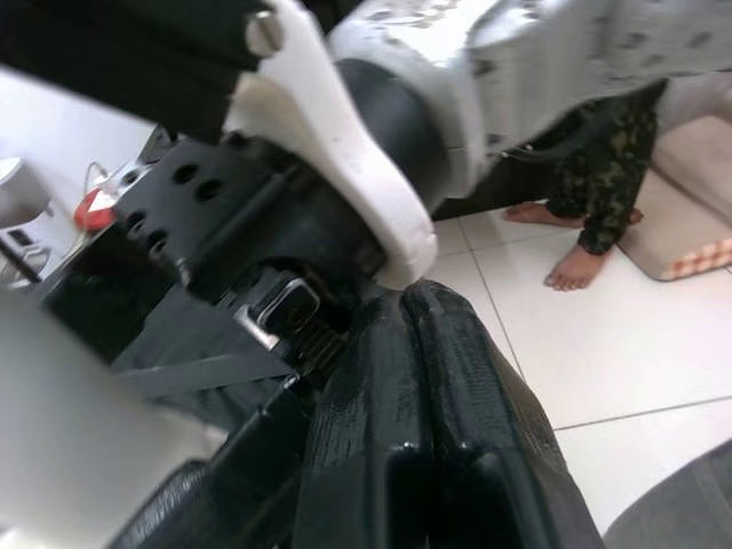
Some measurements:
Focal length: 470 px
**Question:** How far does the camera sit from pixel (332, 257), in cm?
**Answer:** 9.5 centimeters.

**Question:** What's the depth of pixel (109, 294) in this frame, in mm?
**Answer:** 122 millimeters.

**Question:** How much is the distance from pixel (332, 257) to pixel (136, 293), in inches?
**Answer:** 2.5 inches.

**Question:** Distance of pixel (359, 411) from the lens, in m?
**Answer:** 0.060 meters.

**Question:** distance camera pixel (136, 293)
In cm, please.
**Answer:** 12.6 centimeters.

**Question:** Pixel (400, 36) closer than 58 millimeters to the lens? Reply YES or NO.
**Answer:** NO.

